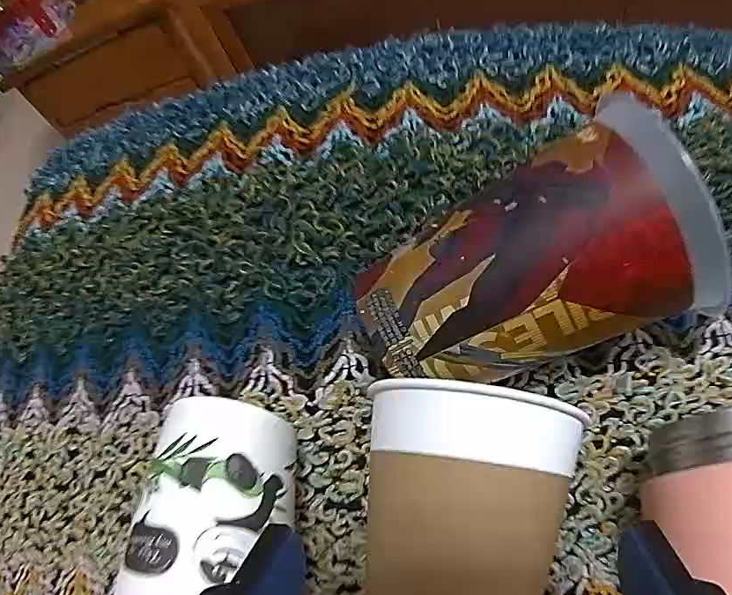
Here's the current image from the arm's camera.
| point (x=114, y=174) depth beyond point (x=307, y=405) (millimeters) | 110 |
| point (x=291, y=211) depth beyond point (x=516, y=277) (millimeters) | 113 |
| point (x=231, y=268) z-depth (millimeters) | 269 |
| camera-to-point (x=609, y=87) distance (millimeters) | 263 |
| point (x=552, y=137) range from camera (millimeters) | 251 |
